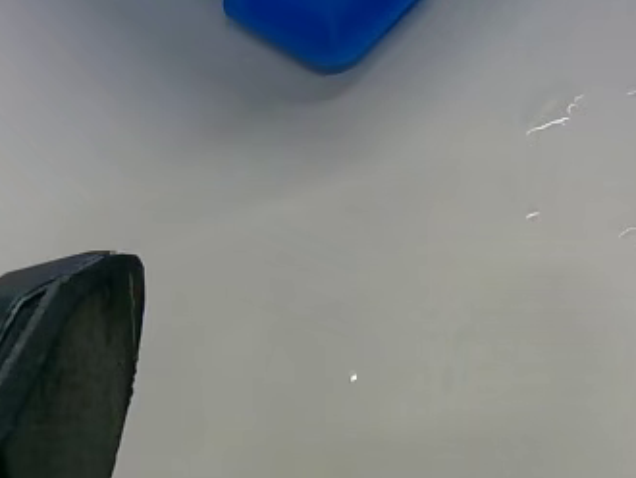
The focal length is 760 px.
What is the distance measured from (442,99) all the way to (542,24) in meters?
0.03

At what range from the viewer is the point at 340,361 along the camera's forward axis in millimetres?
154

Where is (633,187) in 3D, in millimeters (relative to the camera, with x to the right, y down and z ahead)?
(68, -11, 163)

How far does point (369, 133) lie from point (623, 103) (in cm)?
5.9

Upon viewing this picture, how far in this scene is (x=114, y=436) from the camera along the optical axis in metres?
0.09

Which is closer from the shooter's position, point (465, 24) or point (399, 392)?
point (399, 392)

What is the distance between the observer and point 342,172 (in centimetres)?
18.1

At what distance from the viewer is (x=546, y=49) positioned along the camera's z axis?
0.19 m

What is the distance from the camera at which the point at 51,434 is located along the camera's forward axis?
0.07 meters

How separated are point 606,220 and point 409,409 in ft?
0.19

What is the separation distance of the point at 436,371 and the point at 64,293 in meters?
0.09

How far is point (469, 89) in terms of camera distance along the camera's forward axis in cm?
18.5

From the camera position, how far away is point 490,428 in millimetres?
139

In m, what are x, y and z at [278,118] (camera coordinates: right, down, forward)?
(-0.010, -0.030, 0.193)

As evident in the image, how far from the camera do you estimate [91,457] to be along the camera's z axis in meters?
0.08

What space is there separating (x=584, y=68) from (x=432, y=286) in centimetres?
6.7

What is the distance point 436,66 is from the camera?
7.50 inches

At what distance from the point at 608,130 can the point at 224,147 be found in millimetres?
91

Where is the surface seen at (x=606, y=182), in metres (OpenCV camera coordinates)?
(0.063, -0.012, 0.164)
